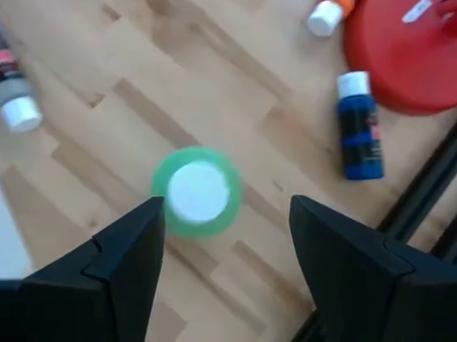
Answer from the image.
Prompt: Turning the photo upside down by flipping it top to bottom, on which side would the orange bottle near (335, 3) appear, right or left?
Response: right

Prompt: If the left half of the photo were blacked out, could you still see the orange bottle near (335, 3)?
Response: yes

